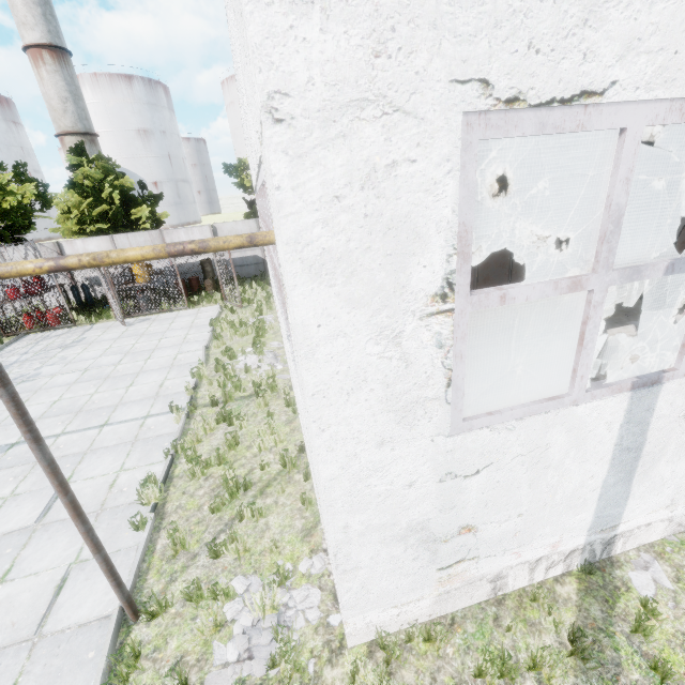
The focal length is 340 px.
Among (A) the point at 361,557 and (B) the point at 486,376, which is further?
(B) the point at 486,376

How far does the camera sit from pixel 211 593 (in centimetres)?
447

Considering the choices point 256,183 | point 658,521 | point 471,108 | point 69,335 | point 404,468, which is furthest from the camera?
point 69,335

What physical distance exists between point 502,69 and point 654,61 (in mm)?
1132

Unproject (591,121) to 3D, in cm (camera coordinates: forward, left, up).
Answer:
(235, -170, 151)

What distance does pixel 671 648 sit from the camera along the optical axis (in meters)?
3.70

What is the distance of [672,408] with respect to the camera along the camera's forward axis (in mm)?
3717

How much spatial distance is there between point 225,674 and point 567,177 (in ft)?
39.6

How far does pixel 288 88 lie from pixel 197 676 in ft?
18.7

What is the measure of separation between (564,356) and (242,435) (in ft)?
28.6

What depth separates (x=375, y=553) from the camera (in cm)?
346

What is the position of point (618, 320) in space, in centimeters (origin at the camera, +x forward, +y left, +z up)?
(1124, -905, 72)

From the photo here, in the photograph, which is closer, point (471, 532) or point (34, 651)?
point (471, 532)

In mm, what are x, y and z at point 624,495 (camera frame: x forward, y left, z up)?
(4137, -3406, -1842)

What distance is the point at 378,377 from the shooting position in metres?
2.67

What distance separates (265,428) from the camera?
7398 mm

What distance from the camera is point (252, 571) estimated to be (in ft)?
16.1

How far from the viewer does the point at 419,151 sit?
83.6 inches

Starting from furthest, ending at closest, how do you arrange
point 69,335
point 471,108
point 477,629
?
point 69,335 → point 477,629 → point 471,108

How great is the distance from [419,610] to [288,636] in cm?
152

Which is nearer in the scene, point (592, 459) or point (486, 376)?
point (592, 459)

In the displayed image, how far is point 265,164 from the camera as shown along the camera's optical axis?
240cm

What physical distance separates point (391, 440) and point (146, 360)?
11.9m
